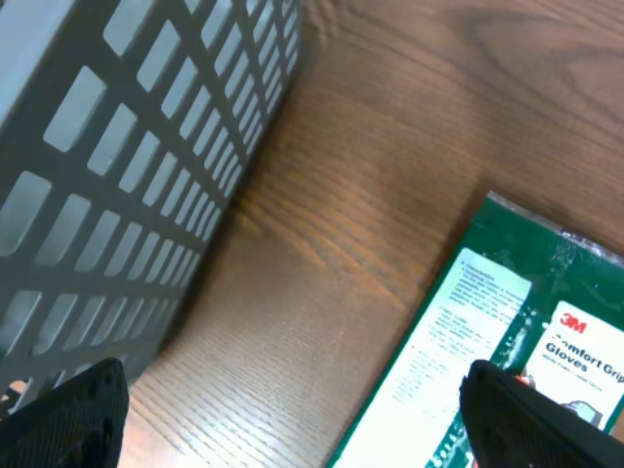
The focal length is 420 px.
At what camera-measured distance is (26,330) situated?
15.6 centimetres

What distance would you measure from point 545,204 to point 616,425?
16.6 centimetres

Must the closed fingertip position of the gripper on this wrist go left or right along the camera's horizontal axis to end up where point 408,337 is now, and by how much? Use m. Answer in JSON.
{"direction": "right", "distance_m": 0.074}

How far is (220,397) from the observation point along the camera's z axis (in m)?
0.331

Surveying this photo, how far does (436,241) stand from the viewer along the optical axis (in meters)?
0.344

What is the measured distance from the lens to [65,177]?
0.138m

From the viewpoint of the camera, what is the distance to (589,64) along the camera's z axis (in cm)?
36.7

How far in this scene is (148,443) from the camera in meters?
0.327

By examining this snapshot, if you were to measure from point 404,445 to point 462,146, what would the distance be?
0.237m

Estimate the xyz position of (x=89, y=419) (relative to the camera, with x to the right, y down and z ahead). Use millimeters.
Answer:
(-44, 37, 81)

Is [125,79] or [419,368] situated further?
[419,368]

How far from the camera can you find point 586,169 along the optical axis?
347mm

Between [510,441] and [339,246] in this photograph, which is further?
[339,246]

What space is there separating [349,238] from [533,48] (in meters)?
0.232

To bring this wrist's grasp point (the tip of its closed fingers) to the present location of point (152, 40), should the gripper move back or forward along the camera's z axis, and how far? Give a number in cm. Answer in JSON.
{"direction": "forward", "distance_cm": 5.4}

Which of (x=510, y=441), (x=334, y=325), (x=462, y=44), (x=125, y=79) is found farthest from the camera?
(x=462, y=44)

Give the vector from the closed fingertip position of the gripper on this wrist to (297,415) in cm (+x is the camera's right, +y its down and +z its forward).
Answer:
(-0.6, 10.6, 22.9)

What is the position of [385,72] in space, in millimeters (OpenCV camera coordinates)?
(65, -144, 380)

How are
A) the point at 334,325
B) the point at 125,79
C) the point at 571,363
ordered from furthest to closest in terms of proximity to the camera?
the point at 334,325
the point at 571,363
the point at 125,79

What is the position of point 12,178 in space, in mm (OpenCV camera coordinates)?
(-85, -16, 115)

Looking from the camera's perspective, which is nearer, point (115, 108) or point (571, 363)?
point (115, 108)

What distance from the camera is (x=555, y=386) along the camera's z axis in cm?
27.8

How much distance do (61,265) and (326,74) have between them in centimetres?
29.6

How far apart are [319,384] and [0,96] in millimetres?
283

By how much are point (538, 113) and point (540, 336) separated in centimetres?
18.8

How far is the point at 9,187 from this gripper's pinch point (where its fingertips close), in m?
0.096

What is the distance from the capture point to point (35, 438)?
6.4 centimetres
